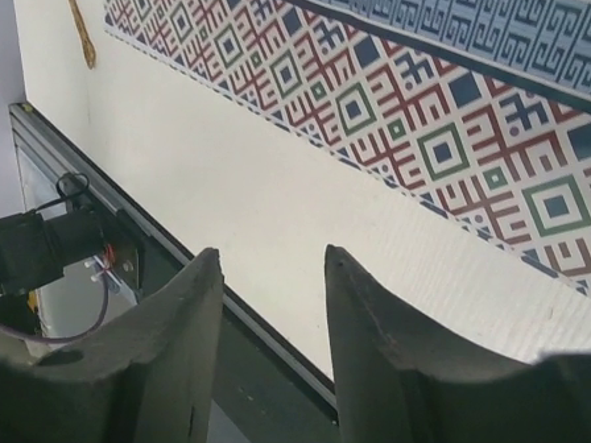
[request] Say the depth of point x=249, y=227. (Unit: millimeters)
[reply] 432 mm.
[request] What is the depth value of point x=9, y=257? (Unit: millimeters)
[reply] 549 mm from the camera.
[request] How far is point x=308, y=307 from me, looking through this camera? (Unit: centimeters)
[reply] Looks like 41.2 cm.
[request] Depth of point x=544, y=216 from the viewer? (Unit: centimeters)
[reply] The camera is 25.1 cm from point x=544, y=216.
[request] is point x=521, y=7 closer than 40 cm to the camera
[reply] yes
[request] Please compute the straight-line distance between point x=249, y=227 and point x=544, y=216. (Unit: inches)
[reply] 9.5 in or so.
